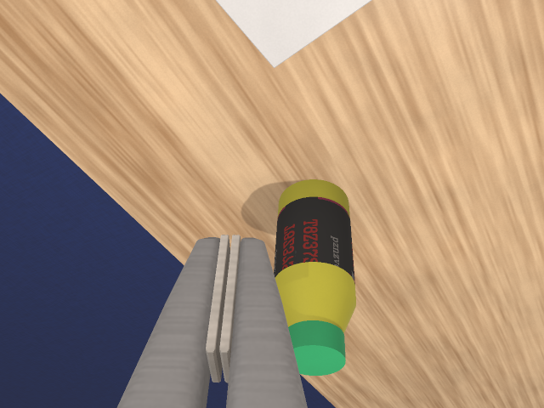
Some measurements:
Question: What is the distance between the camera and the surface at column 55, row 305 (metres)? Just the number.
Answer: 1.65

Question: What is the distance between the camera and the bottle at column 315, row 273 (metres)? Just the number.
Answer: 0.24

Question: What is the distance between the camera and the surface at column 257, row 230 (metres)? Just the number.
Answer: 0.33

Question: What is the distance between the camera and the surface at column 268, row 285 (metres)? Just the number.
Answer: 0.08

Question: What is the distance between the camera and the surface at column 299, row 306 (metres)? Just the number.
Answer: 0.24

